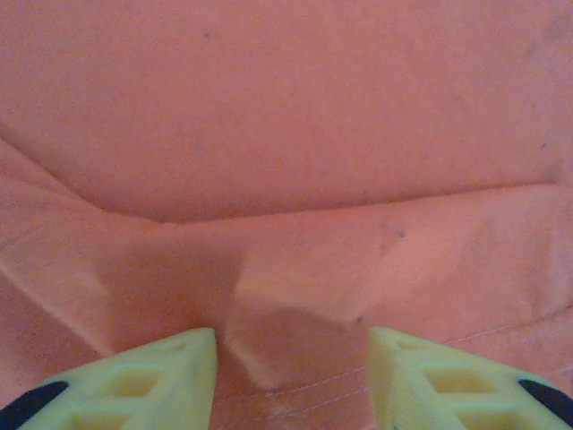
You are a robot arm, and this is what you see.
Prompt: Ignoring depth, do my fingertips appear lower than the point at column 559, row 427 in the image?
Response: No.

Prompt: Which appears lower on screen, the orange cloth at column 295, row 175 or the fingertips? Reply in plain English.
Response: The fingertips are lower in the image.

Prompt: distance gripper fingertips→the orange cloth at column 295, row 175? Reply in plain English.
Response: Distance from the fingertips to the orange cloth at column 295, row 175: 4.9 centimetres.

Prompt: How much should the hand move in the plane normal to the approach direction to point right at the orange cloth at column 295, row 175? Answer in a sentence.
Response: The gripper should go 0.1 centimetres right and 3.5 centimetres up.

